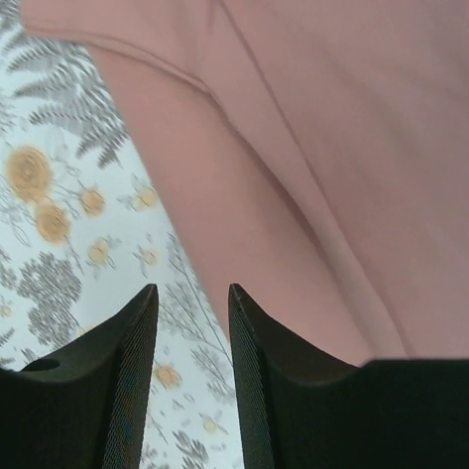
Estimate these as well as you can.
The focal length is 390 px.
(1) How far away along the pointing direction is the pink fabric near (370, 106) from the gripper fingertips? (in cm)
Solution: 11.7cm.
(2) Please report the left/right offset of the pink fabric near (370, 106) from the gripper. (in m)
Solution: 0.099m right, roughly.
